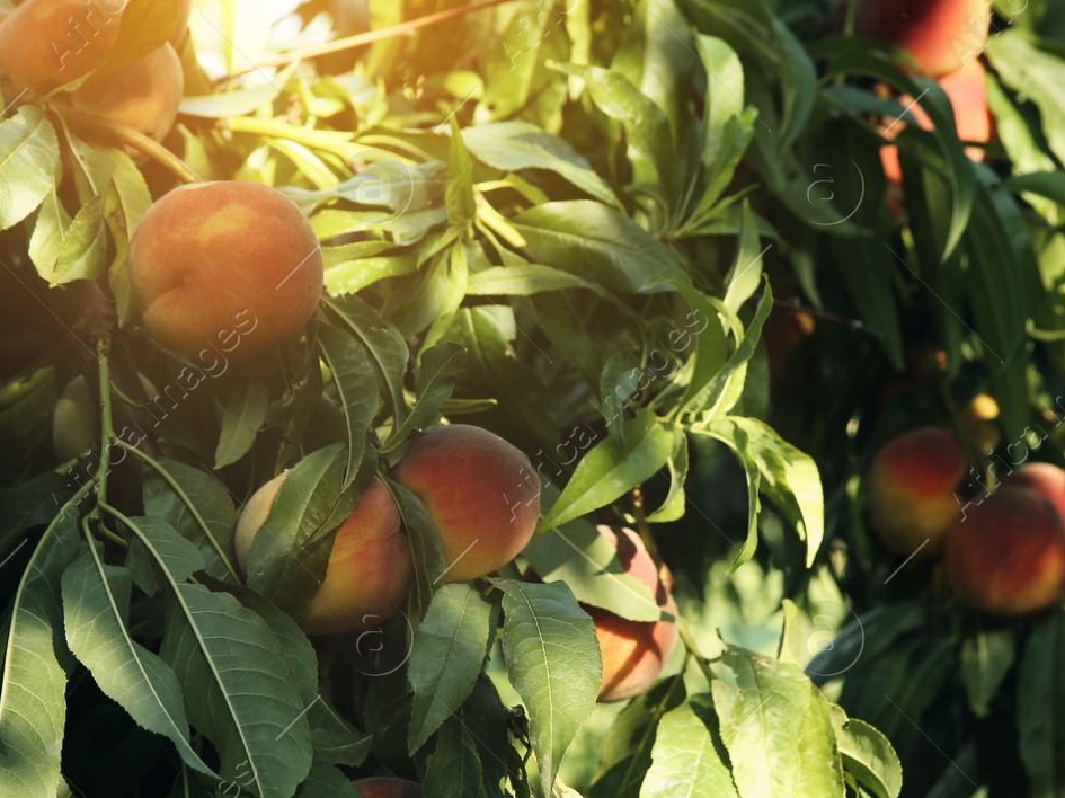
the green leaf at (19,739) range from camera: 58.1 centimetres
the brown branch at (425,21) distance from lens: 86.6 centimetres
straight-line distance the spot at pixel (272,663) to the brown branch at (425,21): 38.3 centimetres
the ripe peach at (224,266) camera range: 63.7 centimetres
